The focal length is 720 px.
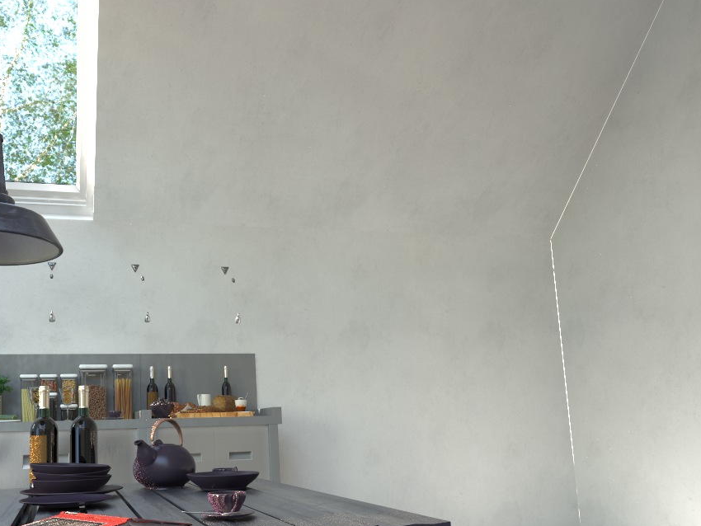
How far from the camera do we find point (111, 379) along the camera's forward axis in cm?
438

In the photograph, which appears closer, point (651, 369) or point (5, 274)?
point (5, 274)

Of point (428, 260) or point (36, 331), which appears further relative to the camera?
point (428, 260)

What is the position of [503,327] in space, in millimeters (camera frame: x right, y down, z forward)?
(1120, 488, 5551)

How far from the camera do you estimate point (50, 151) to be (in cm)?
442

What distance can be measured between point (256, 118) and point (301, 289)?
121 cm

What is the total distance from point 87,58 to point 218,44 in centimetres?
78

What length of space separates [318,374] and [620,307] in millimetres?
2091

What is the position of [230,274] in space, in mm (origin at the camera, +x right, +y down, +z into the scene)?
(-811, 73, 4850)

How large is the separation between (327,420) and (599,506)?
2028mm

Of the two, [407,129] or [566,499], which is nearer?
[407,129]

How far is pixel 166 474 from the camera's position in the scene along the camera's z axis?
7.24 feet

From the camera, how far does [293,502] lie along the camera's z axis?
173cm

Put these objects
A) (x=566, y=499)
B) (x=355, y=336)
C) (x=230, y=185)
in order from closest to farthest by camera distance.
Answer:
(x=230, y=185) < (x=355, y=336) < (x=566, y=499)

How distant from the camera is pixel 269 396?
15.6ft

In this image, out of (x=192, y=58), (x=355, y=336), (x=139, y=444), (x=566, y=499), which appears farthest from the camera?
(x=566, y=499)

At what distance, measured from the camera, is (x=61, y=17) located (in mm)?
4024

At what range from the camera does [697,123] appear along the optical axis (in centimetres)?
470

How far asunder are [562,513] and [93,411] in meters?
3.43

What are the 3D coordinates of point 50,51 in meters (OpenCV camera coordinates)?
(-1.72, -1.23, 4.10)

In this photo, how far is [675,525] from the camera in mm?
4653

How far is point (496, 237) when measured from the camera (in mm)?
5706

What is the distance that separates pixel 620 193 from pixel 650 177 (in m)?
0.26
